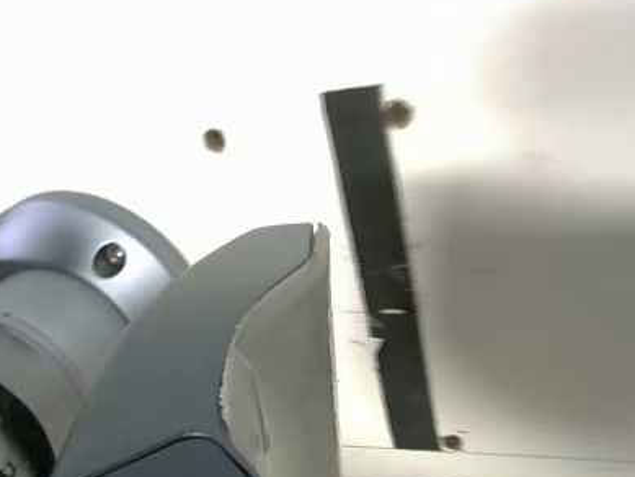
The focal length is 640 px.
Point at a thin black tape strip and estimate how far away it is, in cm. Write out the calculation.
Position in the image: (381, 258)
Edges: (358, 275), (409, 265)
Size in the image = sqrt((409 - 358)^2 + (275 - 265)^2) = 52 px
Real size ≈ 1.9 cm
Distance = focal length * real size / size in the image = 640 * 1.9 / 52 = 23.4 cm
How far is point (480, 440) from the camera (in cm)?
25.7
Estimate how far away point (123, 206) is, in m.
0.245
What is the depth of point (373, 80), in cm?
19.6
